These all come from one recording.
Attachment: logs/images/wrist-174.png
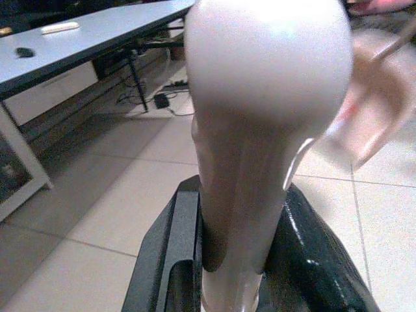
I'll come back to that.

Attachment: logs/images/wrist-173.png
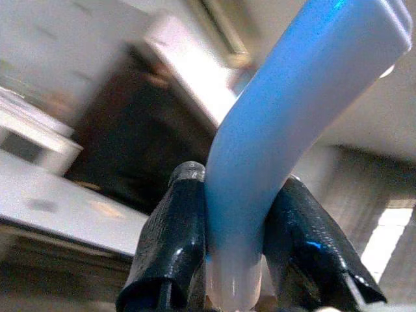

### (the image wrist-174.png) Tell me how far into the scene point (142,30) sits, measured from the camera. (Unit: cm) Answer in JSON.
{"answer_cm": 78.6}

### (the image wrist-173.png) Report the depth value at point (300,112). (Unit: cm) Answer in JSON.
{"answer_cm": 6.1}

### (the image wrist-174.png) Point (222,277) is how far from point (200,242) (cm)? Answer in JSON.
{"answer_cm": 2.0}

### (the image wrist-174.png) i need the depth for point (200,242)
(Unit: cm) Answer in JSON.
{"answer_cm": 6.3}

